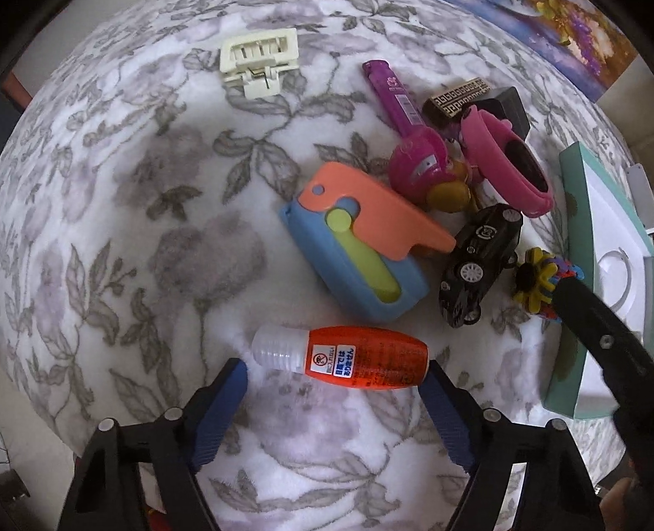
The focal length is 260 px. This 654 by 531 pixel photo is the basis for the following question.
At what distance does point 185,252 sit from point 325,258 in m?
0.073

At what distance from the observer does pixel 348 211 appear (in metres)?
0.110

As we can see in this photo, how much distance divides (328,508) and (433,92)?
0.285m

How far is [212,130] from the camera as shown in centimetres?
13.4

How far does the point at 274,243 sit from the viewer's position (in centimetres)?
12.4

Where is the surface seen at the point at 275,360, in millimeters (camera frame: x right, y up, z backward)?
(-22, -40, -102)

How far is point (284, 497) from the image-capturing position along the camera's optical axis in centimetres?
9.8

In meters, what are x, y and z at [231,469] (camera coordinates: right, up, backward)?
(-0.053, -0.108, -0.100)

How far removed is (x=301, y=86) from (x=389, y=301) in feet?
0.486

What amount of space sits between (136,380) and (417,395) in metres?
0.156

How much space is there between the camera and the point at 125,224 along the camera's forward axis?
12.1cm

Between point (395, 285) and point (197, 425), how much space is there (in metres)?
0.093

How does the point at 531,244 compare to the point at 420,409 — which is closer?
the point at 420,409

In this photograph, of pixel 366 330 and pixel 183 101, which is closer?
pixel 366 330

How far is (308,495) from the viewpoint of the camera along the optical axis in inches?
3.93

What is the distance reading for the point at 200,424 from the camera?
6.3 cm

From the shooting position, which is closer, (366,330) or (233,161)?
(366,330)

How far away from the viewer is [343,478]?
0.341ft

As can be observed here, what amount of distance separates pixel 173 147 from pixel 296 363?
0.147 meters

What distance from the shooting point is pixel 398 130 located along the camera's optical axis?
0.141 m

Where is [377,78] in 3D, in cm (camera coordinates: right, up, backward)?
(3.3, 12.8, -14.0)
